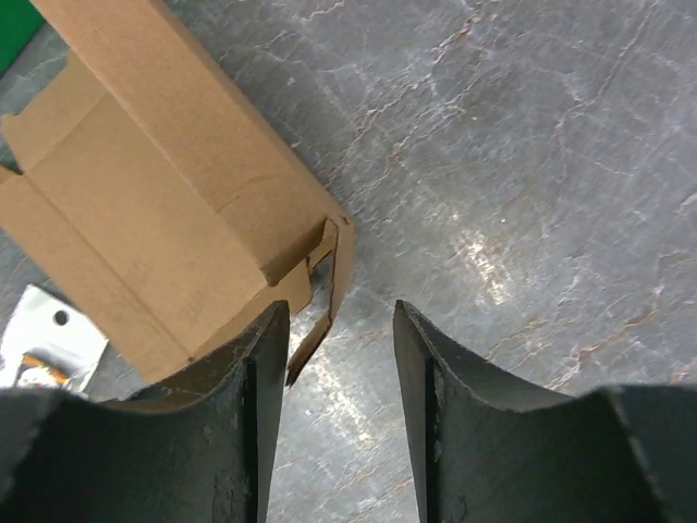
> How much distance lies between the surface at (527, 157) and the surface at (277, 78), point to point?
0.120 meters
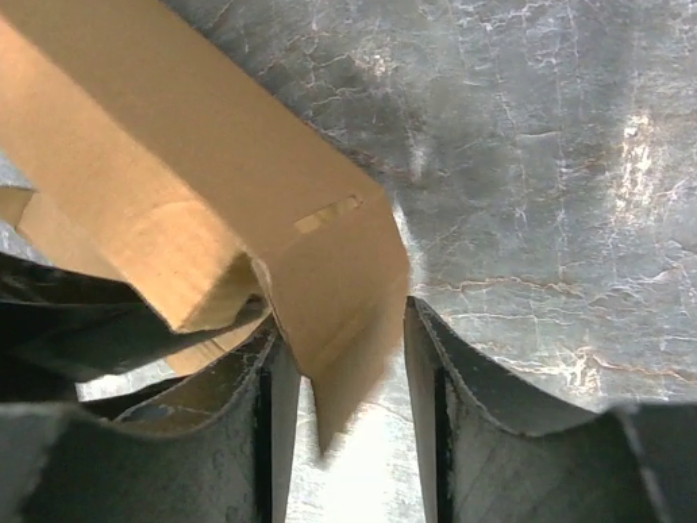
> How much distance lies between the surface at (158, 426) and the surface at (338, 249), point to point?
0.078 meters
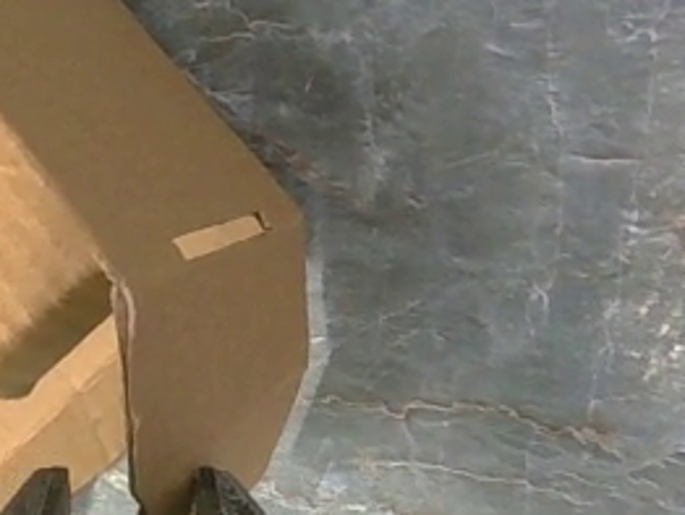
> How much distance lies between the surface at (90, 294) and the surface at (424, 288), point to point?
0.077 meters
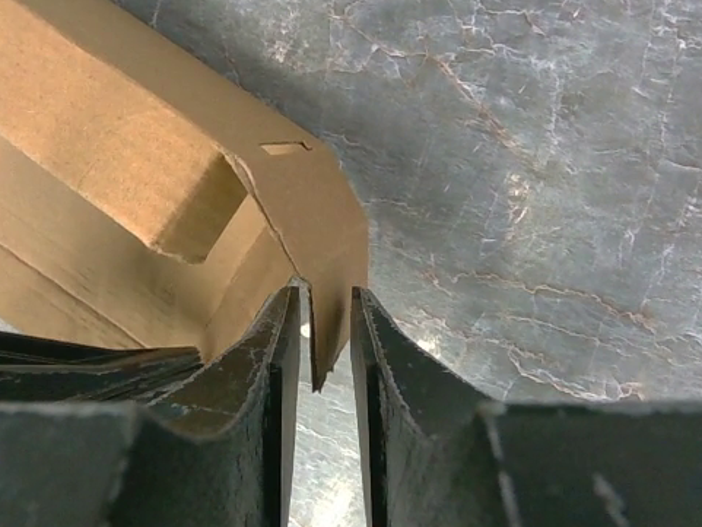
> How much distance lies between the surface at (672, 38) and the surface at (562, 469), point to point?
0.172 meters
